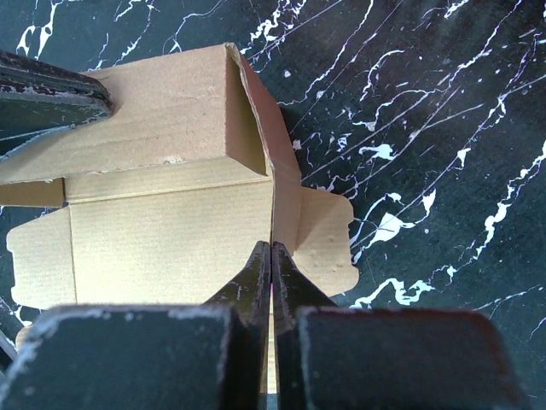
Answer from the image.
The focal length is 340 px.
(1) How big is the depth gap between the spot at (383,205) and the spot at (109,157)?
Solution: 0.071 m
(2) Estimate the distance from the camera to the spot at (409,143).
Solution: 0.209 m
(3) Camera distance of the spot at (519,328)?
Solution: 0.196 m
